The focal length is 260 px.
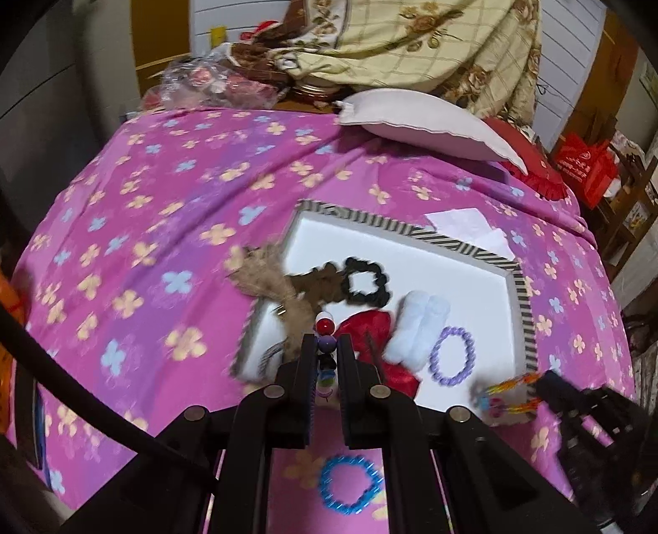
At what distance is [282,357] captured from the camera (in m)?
0.237

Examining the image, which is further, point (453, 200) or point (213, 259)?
point (453, 200)

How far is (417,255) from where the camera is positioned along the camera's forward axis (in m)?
0.333

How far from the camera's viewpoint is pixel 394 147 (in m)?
0.495

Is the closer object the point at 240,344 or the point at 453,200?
the point at 240,344

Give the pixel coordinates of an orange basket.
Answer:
[9, 287]

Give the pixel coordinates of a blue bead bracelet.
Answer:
(349,485)

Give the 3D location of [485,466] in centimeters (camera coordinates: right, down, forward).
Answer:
(4.1, 5.2, 4.2)

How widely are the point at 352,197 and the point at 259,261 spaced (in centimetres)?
20.8

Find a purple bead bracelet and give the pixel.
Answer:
(450, 355)

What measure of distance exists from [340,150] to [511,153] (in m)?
0.377

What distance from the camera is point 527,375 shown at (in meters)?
0.161

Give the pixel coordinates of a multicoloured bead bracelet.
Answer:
(324, 325)

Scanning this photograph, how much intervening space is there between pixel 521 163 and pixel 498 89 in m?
0.510

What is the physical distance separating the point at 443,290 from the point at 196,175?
0.433m

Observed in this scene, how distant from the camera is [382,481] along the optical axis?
174 millimetres

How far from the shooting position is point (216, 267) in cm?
27.4

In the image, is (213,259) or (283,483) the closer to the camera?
(283,483)

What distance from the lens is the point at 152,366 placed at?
0.688 ft

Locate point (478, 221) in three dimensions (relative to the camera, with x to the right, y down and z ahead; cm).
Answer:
(26.7, -8.4, 40.1)

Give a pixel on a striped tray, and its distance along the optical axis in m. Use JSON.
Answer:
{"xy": [521, 304], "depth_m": 0.281}

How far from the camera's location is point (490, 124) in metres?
0.631

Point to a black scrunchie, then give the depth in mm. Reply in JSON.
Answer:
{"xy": [365, 282], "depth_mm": 301}
